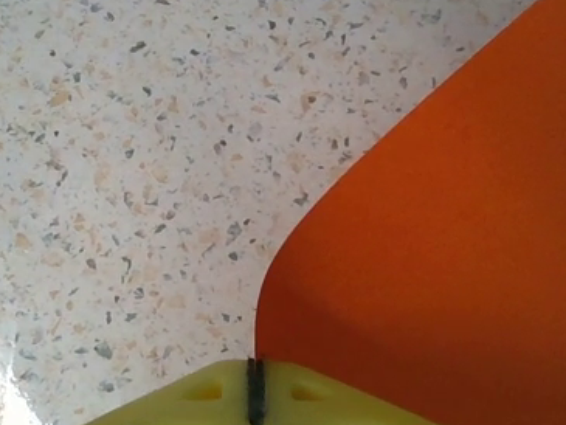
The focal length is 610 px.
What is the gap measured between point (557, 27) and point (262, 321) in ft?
0.34

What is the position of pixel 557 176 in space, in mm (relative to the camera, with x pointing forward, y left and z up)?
(145, -64, 9)

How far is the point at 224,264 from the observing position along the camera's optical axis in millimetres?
146

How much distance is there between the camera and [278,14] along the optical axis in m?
0.16

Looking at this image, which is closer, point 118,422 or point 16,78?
point 118,422

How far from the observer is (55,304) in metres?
0.14

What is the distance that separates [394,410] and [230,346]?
0.07 m

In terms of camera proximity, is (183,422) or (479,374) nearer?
(183,422)

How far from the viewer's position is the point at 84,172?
151 mm

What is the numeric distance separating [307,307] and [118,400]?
0.05 metres

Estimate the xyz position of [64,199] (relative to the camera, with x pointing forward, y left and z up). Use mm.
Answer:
(150, 55, 3)

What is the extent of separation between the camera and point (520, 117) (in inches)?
5.84

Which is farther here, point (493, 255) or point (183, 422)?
point (493, 255)

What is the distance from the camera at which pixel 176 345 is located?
14.3 cm

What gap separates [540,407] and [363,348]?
0.129 feet

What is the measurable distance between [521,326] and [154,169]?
93mm

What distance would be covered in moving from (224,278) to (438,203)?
54 millimetres

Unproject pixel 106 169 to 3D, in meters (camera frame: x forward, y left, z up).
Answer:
(0.151, 0.045, 0.011)

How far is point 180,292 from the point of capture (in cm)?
14.5

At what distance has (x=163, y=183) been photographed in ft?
0.49

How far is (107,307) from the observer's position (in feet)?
0.48
